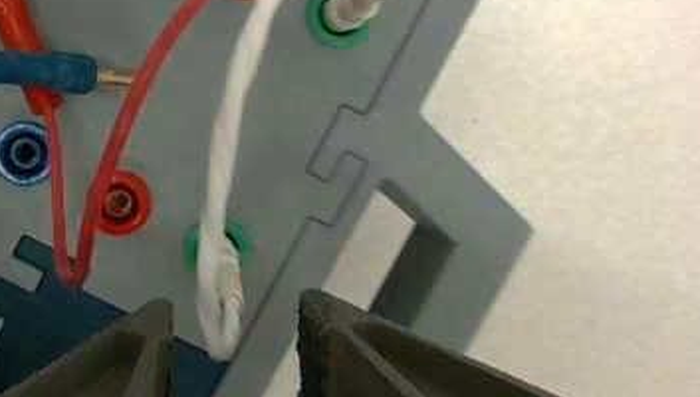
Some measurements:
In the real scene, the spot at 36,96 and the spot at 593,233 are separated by 0.20 meters, point to point.
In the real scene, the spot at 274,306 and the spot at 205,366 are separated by 0.02 meters, point to point.
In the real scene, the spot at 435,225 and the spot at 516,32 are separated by 0.11 meters, point to point.
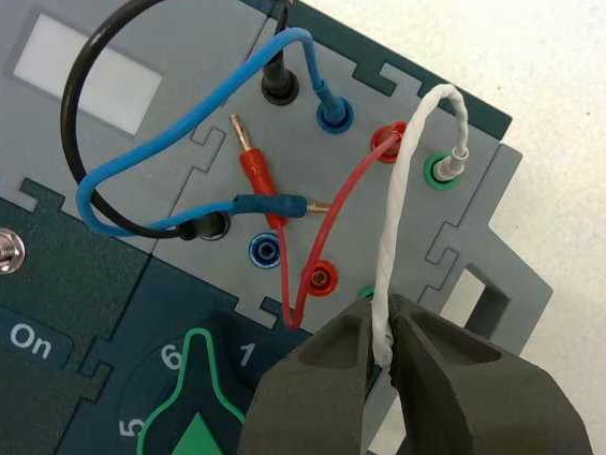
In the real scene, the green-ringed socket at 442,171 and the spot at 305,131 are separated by 0.05 meters, point to point.
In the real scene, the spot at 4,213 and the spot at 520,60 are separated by 0.26 meters, point to point.
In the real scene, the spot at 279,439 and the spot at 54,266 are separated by 0.14 meters, point to point.
